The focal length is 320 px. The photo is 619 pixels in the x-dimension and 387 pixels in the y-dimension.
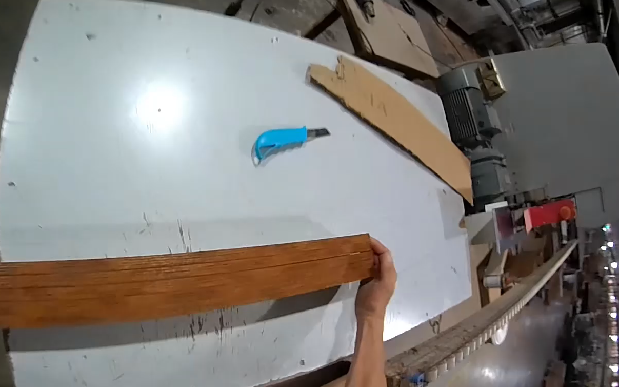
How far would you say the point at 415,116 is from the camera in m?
0.886

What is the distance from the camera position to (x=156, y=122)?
444 millimetres

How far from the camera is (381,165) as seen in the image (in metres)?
0.751

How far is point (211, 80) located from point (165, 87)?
0.087 metres

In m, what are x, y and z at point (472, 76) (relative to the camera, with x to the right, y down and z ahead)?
(0.717, -0.502, 1.181)

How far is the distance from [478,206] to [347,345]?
798 mm

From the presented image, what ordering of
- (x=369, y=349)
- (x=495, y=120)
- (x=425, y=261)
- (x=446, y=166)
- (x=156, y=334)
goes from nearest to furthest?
(x=156, y=334) → (x=369, y=349) → (x=425, y=261) → (x=446, y=166) → (x=495, y=120)

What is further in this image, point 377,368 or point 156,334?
point 377,368

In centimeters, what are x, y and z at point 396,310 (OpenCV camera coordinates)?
(21.2, 27.0, 69.6)

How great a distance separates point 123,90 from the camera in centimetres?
42.2

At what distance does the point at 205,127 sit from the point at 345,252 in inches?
12.16

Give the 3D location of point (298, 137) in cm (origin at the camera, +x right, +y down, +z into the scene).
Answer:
(-1.9, -10.6, 59.3)

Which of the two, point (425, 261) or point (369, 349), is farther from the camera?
point (425, 261)

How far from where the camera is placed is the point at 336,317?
22.87 inches

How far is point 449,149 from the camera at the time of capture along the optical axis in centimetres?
99.9

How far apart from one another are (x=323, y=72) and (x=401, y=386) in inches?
26.79

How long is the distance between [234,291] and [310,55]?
0.542 metres

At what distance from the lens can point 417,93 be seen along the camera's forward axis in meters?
0.955

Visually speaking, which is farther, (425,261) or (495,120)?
(495,120)

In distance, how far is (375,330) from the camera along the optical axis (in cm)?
50.2

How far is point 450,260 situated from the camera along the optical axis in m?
0.884

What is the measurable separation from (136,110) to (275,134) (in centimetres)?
24.5

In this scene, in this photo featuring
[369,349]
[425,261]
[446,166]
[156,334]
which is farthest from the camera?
[446,166]
